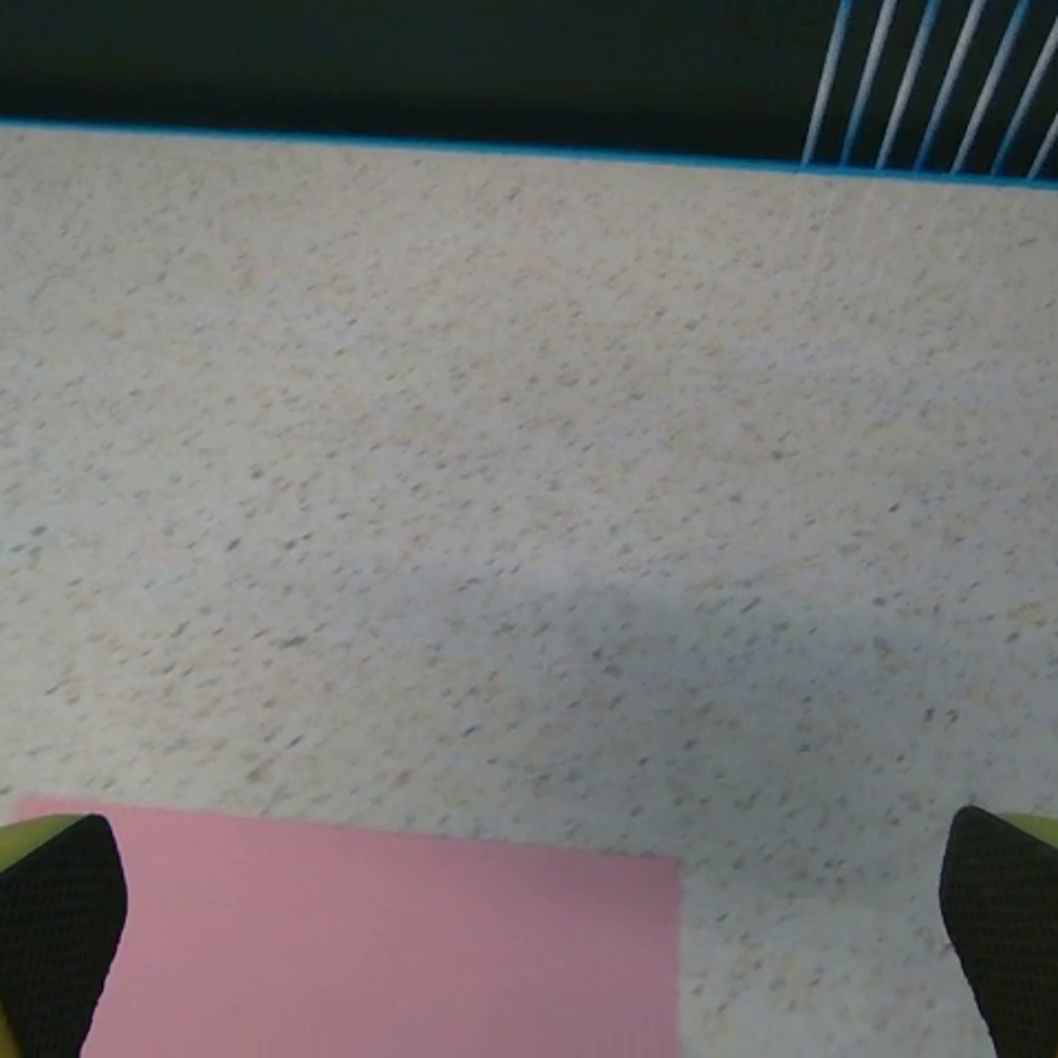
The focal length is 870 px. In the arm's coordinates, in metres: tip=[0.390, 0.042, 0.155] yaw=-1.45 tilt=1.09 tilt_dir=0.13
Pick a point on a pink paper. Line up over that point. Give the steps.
Pink paper: at (281, 937)
Where the gripper would land: (544, 1032)
Error right in the image ≈ -0.069 m
Error up in the image ≈ 0.021 m
Image right, in the arm's axes = (cos(yaw), sin(yaw)) = (cos(-1.45), sin(-1.45)) = (0.121, -0.993)
Image up, in the arm's axes = (-sin(yaw), cos(yaw)) = (0.993, 0.121)
Move = error right × image right + error up × image up = -0.069 × (0.121, -0.993) + 0.021 × (0.993, 0.121) = (0.013, 0.071) m
Target = tip + move = (0.390, 0.042) + (0.013, 0.071) = (0.403, 0.113) m
Distance to move = √(0.013² + 0.071²) = 0.072 m
Already lined up (within 0.02 m)? 0.072 ≥ 0.02, so no
